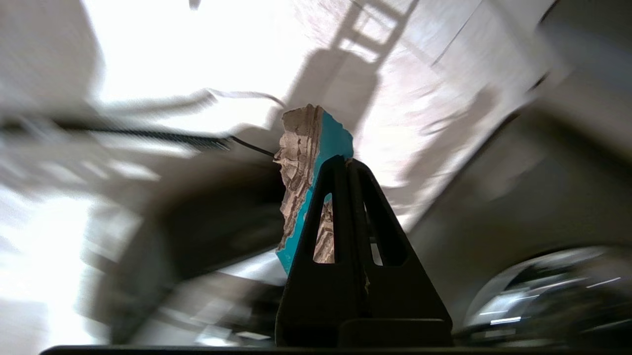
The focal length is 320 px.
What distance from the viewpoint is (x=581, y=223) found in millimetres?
699

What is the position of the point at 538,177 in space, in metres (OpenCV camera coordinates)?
(0.543, -0.008, 0.774)

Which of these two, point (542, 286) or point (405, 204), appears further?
point (405, 204)

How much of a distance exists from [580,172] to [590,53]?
0.298m

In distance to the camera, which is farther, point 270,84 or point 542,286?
point 542,286

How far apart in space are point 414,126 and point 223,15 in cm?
50.5

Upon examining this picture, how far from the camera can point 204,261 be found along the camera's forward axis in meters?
0.412

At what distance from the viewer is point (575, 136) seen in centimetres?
74.5

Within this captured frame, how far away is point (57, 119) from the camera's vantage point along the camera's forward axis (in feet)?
1.461

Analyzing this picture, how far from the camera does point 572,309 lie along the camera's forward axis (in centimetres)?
67.7

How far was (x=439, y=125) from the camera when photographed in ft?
2.663

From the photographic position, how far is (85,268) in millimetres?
639

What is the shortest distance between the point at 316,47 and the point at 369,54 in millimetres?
111

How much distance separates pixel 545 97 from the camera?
31.44 inches

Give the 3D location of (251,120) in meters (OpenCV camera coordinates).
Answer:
(-0.114, -0.109, 0.574)

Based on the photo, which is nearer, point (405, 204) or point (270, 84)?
point (270, 84)

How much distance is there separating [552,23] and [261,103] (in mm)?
561
